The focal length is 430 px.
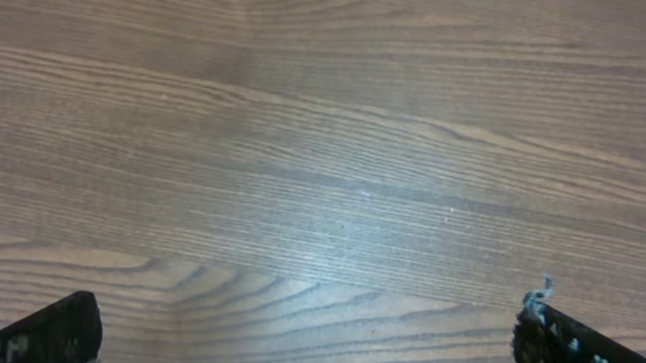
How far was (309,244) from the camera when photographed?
35.4 centimetres

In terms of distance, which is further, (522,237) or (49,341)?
(522,237)

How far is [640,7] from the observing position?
0.478m

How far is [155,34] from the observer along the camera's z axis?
0.385m

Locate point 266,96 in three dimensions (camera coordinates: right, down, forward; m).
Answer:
(-0.051, -0.078, 0.385)

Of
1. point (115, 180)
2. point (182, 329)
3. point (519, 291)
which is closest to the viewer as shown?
point (182, 329)

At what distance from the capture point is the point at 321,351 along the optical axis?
33.3 centimetres

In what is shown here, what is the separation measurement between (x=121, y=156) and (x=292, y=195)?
0.147 m

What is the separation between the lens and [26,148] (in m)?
0.342

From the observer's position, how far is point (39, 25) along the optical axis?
372 mm

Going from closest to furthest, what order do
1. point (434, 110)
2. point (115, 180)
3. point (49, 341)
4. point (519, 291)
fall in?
point (49, 341) < point (115, 180) < point (519, 291) < point (434, 110)

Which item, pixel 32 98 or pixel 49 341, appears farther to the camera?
pixel 32 98

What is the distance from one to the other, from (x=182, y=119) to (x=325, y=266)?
0.577 feet

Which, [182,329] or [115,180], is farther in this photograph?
[115,180]

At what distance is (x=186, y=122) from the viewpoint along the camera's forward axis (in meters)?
0.367

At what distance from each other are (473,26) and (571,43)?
0.110 metres

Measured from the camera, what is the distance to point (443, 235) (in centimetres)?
37.3

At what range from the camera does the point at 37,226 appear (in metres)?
0.328

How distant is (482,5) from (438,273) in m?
0.287

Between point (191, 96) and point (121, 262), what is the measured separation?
15.2 centimetres

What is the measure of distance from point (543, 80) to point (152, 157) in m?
0.384

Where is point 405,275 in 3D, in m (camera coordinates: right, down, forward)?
(0.069, 0.078, 0.358)

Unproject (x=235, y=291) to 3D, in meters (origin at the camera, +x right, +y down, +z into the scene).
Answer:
(-0.069, 0.086, 0.336)
